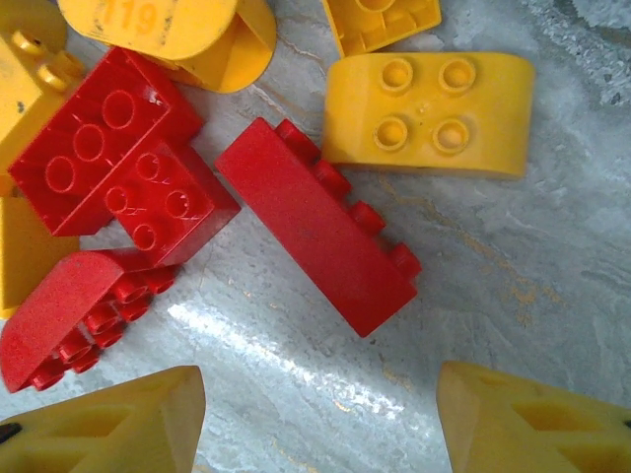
If objects in the photo were listed from top to bottom, which of the curved yellow lego at [430, 113] or the long red lego at [315, 223] would come later? the long red lego
From the camera's viewpoint, on which side of the long red lego at [315, 223] is the curved yellow lego at [430, 113] located: right or left? right
What sign is the curved yellow lego at [430, 113]'s horizontal offset from centre if leftward counts as positive, positive or negative? negative
